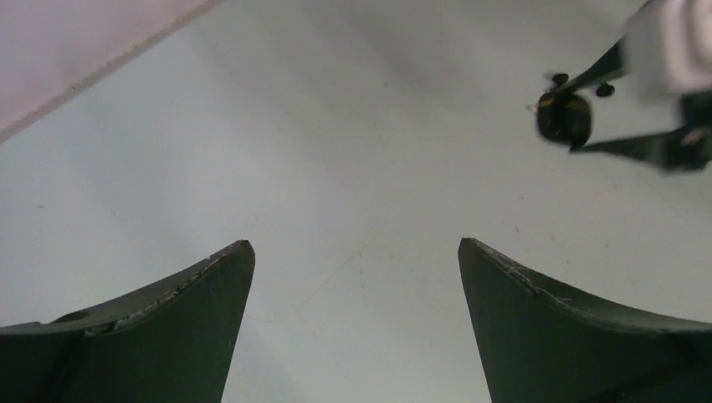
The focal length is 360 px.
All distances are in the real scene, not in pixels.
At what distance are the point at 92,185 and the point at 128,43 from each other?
0.203 metres

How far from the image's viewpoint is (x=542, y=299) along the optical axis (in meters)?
0.083

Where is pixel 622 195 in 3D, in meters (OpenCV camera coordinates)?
(0.299, -0.008, 0.405)

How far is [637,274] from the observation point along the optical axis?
1.257 feet

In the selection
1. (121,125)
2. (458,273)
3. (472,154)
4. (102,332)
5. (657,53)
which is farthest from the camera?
(121,125)

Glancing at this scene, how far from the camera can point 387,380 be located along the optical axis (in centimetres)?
36.8

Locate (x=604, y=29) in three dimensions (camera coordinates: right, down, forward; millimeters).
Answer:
(315, -221, 460)

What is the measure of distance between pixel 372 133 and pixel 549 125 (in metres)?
0.204

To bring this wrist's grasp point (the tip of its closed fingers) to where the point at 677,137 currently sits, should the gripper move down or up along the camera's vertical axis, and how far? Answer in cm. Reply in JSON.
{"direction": "up", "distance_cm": 5.4}

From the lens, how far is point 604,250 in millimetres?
391

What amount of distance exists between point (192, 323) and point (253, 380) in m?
0.323

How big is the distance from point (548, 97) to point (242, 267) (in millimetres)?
274

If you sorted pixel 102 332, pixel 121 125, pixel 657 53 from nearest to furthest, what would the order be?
pixel 102 332
pixel 657 53
pixel 121 125

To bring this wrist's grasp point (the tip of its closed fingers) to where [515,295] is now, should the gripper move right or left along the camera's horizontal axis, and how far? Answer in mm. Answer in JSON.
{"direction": "right", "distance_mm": 42}

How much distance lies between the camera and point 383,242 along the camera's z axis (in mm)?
405

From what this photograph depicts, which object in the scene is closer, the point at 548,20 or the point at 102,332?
the point at 102,332

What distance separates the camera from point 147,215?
426mm

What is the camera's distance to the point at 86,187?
0.439 metres

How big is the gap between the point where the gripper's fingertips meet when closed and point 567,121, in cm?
23.6

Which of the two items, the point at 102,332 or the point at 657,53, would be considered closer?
the point at 102,332

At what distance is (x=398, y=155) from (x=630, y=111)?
0.285 metres

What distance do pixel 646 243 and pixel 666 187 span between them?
7.2 centimetres

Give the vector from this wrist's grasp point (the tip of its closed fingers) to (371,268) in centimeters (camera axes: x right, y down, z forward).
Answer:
(1.6, 5.4, 24.9)

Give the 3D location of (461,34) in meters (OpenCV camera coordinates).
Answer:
(0.134, -0.218, 0.468)

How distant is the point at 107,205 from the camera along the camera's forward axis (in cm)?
43.2

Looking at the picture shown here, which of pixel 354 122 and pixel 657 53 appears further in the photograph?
pixel 354 122

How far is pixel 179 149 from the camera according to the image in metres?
0.446
